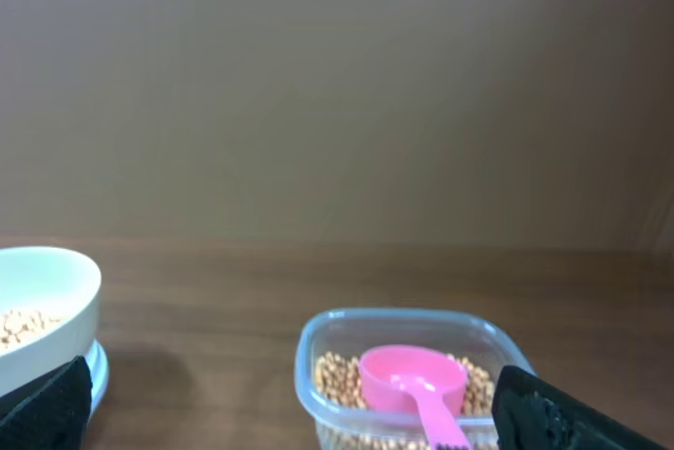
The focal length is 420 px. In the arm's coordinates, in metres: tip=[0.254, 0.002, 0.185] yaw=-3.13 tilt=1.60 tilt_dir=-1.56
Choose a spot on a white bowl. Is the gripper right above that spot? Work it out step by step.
White bowl: at (41, 277)
Where the gripper would land: below the picture
Offset right in the picture ≈ -0.231 m
Offset up in the picture ≈ 0.261 m
Picture right, in the arm's axes = (cos(yaw), sin(yaw)) = (cos(-3.13), sin(-3.13)) = (-1.000, -0.012)
Picture up, in the arm's axes = (-sin(yaw), cos(yaw)) = (0.012, -1.000)
Move = offset right × picture right + offset up × picture up = -0.231 × (-1.000, -0.012) + 0.261 × (0.012, -1.000) = (0.234, -0.258) m
Target = tip + move = (0.254, 0.002) + (0.234, -0.258) = (0.488, -0.256) m
Distance to move = √(0.234² + (-0.258)²) = 0.348 m
Lined up (within 0.02 m)? 0.348 ≥ 0.02, so no
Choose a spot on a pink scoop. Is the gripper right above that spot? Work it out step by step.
Pink scoop: at (402, 375)
Where the gripper would land: below the picture
Offset right in the picture ≈ 0.087 m
Offset up in the picture ≈ 0.182 m
Picture right, in the arm's axes = (cos(yaw), sin(yaw)) = (cos(-3.13), sin(-3.13)) = (-1.000, -0.012)
Picture up, in the arm's axes = (-sin(yaw), cos(yaw)) = (0.012, -1.000)
Move = offset right × picture right + offset up × picture up = 0.087 × (-1.000, -0.012) + 0.182 × (0.012, -1.000) = (-0.085, -0.183) m
Target = tip + move = (0.254, 0.002) + (-0.085, -0.183) = (0.169, -0.181) m
Distance to move = √((-0.085)² + (-0.183)²) = 0.202 m
Lined up (within 0.02 m)? 0.202 ≥ 0.02, so no
